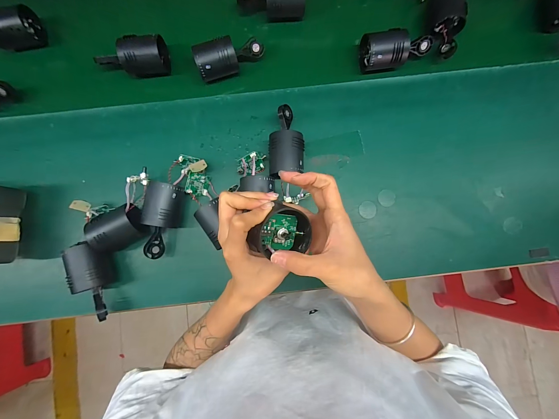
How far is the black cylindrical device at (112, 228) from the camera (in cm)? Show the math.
Edge pixels: (84, 240), (141, 215)
Physical span ≈ 9.2 cm
Span in the image = √((141 - 84)² + (240 - 215)²) = 62 px
Focal length ≈ 250 px
Distance from the camera = focal length · physical span / span in the image = 250 · 9.2 / 62 = 37.1 cm
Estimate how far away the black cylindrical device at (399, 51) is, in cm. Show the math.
Edge pixels: (359, 55), (433, 42)
Physical span ≈ 12.7 cm
Span in the image = √((433 - 359)² + (55 - 42)²) = 75 px
Distance from the camera = focal length · physical span / span in the image = 250 · 12.7 / 75 = 42.3 cm
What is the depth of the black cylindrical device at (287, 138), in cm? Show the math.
Edge pixels: (280, 105), (279, 178)
Physical span ≈ 11.7 cm
Span in the image = √((280 - 279)² + (178 - 105)²) = 73 px
Distance from the camera = focal length · physical span / span in the image = 250 · 11.7 / 73 = 40.1 cm
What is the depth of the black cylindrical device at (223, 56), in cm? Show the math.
Edge pixels: (196, 67), (263, 45)
Physical span ≈ 11.8 cm
Span in the image = √((263 - 196)² + (67 - 45)²) = 71 px
Distance from the camera = focal length · physical span / span in the image = 250 · 11.8 / 71 = 41.5 cm
